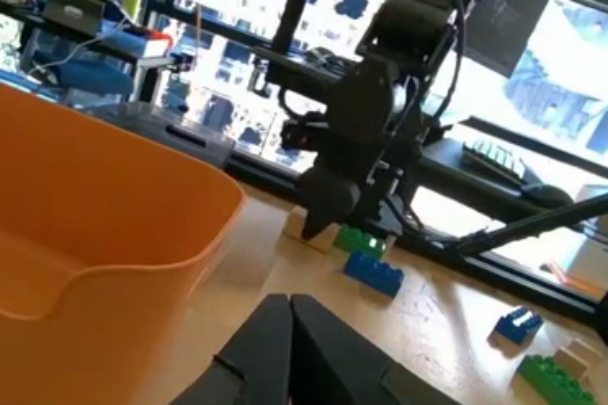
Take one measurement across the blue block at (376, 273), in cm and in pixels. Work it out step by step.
Actual size: about 6.3 cm
Edge pixels: (348, 259), (399, 285)
Apparent size = sqrt((399 - 348)^2 + (285 - 259)^2) = 57 px
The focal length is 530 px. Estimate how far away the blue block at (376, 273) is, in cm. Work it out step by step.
Depth = focal length * actual size / apparent size = 530 * 6.3 / 57 = 58.6 cm
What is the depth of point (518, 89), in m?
3.324
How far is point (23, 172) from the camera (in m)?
0.413
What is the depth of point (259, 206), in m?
0.707
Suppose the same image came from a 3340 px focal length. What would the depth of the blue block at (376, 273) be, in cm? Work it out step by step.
Depth = focal length * actual size / apparent size = 3340 * 6.3 / 57 = 369.2 cm
